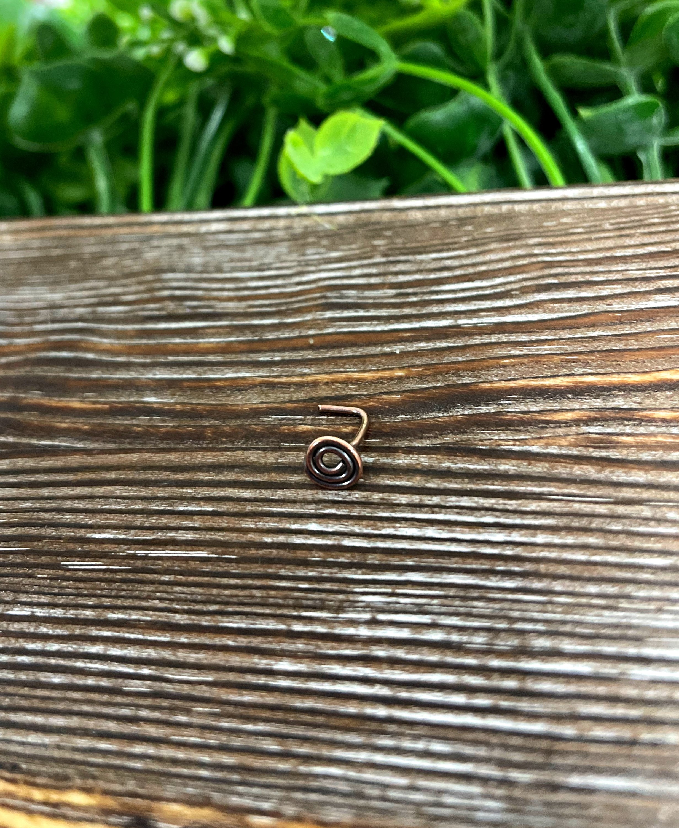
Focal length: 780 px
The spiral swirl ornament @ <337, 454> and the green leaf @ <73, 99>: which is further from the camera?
The green leaf.

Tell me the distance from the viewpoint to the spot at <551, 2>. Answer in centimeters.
~11.3 centimeters.

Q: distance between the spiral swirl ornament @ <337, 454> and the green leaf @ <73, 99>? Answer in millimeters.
~82 millimeters.

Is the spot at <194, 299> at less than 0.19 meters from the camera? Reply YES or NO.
YES.

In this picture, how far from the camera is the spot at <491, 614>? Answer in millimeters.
~85 millimeters.

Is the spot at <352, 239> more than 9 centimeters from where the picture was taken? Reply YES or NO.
YES.

